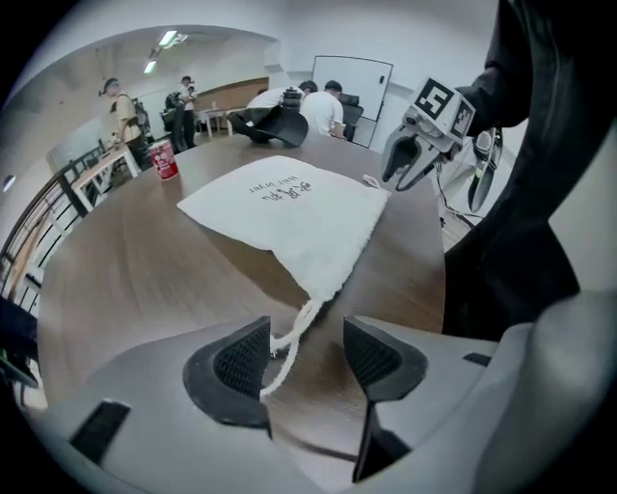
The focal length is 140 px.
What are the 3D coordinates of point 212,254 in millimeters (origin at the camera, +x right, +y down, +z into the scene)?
(-113, 9, 151)

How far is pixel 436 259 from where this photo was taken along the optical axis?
198mm

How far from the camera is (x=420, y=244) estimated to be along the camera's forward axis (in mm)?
212

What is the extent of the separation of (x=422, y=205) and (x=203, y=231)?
1.461 ft

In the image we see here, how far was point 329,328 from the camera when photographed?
0.12 metres

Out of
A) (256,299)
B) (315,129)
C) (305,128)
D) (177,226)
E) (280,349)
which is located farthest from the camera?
(315,129)

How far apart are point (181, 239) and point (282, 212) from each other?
14.4cm

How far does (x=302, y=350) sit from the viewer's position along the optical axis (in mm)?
108

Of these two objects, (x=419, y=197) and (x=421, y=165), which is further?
(x=419, y=197)

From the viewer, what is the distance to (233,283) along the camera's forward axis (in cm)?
13.5

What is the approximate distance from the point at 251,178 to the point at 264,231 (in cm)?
13.8

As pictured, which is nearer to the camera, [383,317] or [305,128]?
[383,317]

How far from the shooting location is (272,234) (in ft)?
0.56

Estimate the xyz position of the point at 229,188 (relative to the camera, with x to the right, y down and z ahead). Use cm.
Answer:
(-13.9, -10.0, 22.4)

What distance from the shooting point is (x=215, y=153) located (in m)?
0.34

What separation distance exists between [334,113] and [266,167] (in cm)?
138.3

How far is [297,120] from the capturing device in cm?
40.9

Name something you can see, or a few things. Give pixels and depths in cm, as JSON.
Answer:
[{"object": "drawstring", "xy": [294, 333], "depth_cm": 11.3}]
